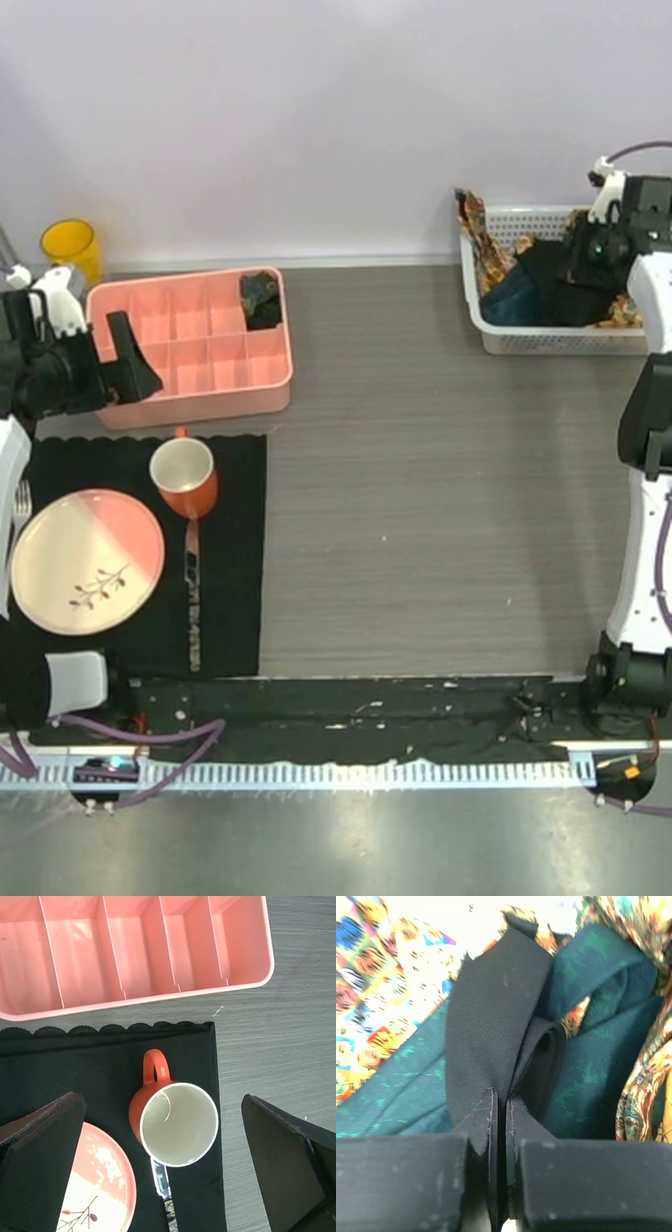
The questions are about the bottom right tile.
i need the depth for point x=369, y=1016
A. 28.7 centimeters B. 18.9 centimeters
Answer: B.
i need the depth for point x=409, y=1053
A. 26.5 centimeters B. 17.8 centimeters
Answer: B.
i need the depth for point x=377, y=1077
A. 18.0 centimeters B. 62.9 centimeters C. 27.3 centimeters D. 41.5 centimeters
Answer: A.
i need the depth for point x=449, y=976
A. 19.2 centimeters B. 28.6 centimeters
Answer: A.
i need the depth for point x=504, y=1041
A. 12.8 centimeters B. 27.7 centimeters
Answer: A.
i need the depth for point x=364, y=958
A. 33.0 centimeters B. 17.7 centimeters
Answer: B.
